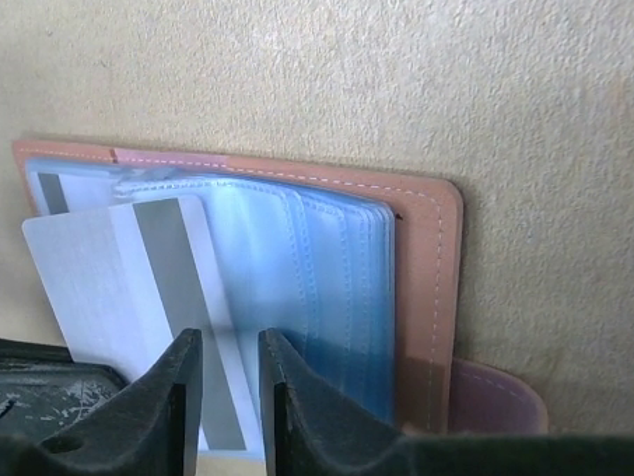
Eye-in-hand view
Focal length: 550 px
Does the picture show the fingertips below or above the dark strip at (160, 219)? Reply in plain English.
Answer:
In the picture, the fingertips are below the dark strip at (160, 219).
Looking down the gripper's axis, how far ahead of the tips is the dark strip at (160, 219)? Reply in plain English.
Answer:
Along the tool axis, the dark strip at (160, 219) sits beyond the tool tip by 23 mm.
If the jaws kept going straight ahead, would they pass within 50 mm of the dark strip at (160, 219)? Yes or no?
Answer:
yes
